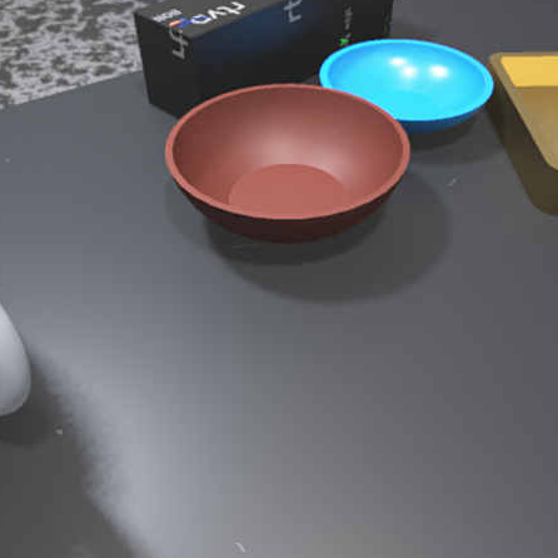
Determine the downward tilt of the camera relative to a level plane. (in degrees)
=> 45
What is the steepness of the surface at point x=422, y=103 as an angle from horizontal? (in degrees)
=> 0
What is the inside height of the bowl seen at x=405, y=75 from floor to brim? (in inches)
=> 0.8
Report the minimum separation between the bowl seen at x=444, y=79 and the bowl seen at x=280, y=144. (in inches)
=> 0.3
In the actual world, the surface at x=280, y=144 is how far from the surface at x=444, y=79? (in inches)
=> 4.5
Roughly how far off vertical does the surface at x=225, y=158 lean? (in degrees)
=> 46
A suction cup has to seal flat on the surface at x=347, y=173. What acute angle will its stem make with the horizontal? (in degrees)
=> 56
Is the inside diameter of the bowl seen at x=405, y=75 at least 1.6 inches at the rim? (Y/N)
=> Y
